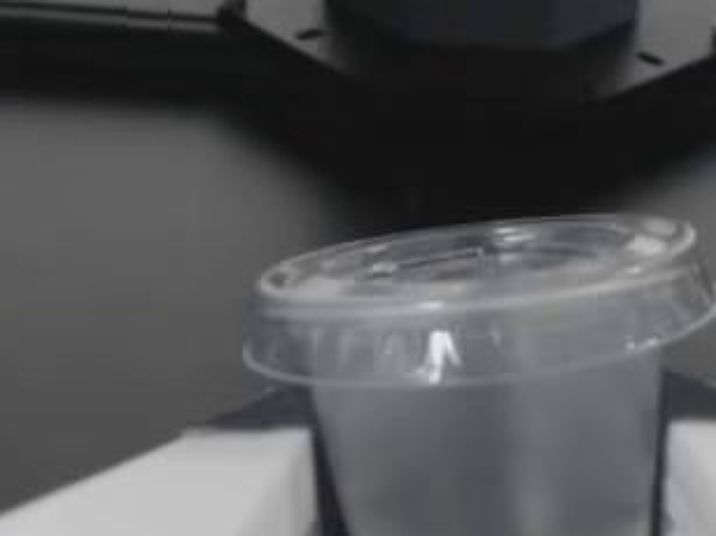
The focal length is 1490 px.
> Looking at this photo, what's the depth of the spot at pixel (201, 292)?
44.5 cm.
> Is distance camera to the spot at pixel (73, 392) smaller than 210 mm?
No.
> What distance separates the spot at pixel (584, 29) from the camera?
54.8 cm.
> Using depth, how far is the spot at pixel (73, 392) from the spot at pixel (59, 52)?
20.0 cm.
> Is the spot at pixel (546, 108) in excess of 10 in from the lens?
Yes.
